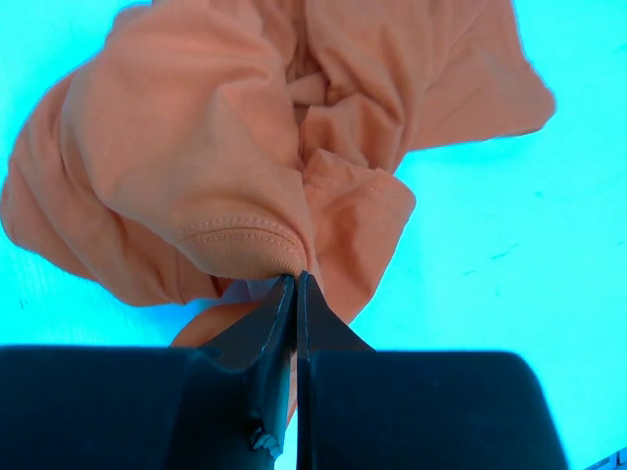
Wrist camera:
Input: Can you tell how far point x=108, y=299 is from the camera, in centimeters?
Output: 24.6 cm or so.
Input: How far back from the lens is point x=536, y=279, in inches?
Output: The depth is 14.5 in.
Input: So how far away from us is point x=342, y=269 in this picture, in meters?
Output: Close to 0.231 m.
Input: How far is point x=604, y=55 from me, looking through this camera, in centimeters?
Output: 35.7 cm, roughly.
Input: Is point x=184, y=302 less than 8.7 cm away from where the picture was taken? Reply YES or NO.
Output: NO
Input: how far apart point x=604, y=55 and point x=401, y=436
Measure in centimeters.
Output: ~46.4 cm
